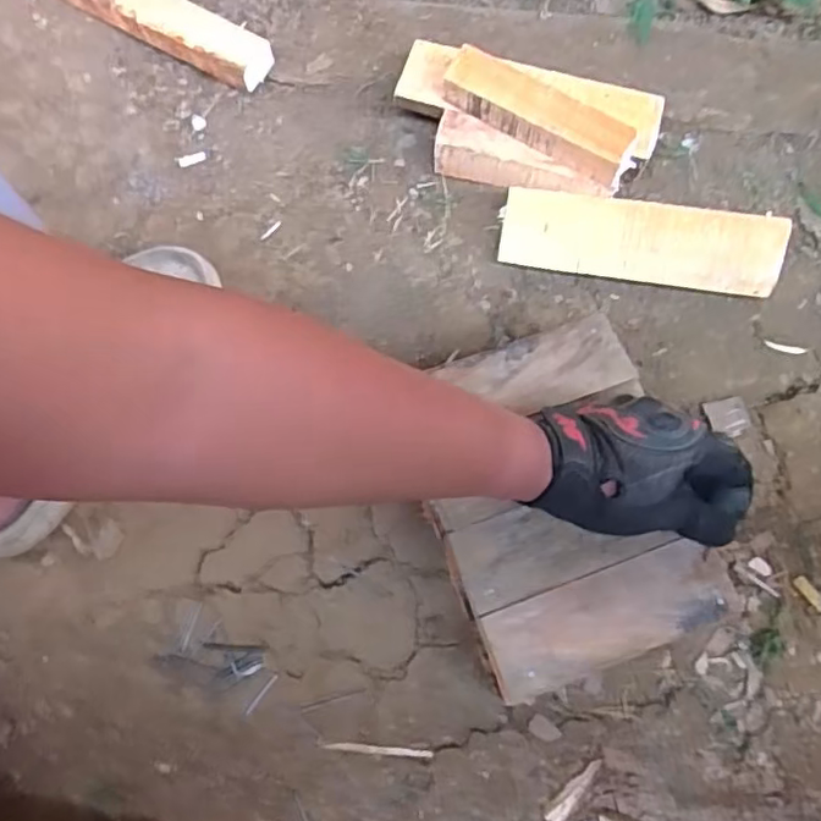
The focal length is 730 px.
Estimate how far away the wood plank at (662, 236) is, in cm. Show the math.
Edges: (500, 226), (785, 260)
True size ≈ 24.9 cm
Size in pixels = sqrt((785 - 500)^2 + (260 - 226)^2) = 287 px
Depth = focal length * true size / size in pixels = 730 * 24.9 / 287 = 63.3 cm
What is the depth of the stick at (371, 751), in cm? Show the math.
Edges: (322, 745), (434, 756)
True size ≈ 8.4 cm
Size in pixels = sqrt((434 - 322)^2 + (756 - 745)^2) = 113 px
Depth = focal length * true size / size in pixels = 730 * 8.4 / 113 = 54.3 cm
